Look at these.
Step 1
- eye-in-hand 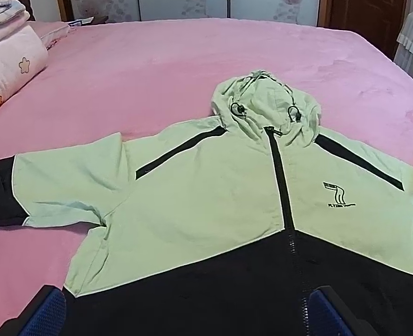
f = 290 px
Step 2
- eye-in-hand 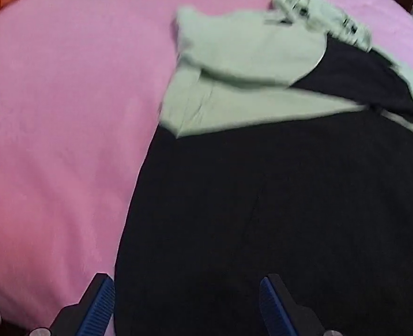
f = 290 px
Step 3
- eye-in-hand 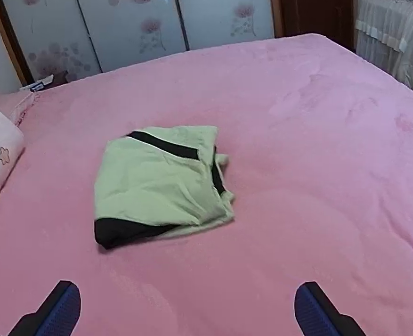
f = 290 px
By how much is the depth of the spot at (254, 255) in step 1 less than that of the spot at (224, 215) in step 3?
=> 0.183 metres
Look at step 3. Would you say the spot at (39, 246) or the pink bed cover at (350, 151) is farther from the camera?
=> the pink bed cover at (350, 151)
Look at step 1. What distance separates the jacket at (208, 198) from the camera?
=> 0.419 metres
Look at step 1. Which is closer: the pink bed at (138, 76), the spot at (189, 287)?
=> the spot at (189, 287)
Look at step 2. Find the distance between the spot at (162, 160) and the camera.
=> 0.240 metres
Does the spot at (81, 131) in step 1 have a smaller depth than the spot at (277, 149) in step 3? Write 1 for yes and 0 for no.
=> 1
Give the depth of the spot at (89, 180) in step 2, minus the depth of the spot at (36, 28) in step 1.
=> -1.006 metres
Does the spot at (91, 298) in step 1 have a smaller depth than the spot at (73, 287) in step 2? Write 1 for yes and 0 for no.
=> 0
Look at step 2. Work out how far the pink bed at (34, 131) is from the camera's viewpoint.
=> 0.264 metres
